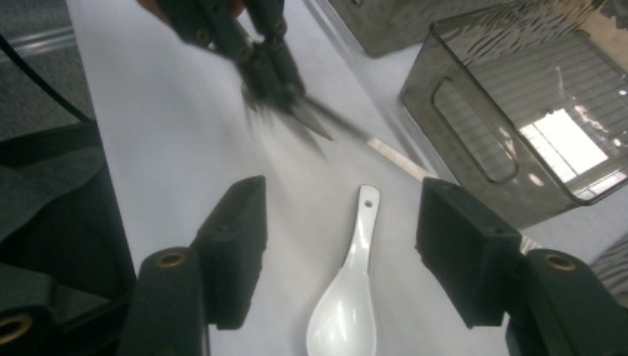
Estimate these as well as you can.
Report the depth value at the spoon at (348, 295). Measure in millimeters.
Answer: About 208 millimeters.
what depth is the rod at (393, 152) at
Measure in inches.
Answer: About 10.6 inches.
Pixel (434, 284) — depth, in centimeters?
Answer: About 22.6 centimeters.
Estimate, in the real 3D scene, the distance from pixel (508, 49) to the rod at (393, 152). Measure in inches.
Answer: About 7.1 inches.
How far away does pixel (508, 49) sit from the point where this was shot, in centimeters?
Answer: About 32.5 centimeters.
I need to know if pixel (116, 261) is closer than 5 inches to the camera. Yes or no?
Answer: No.
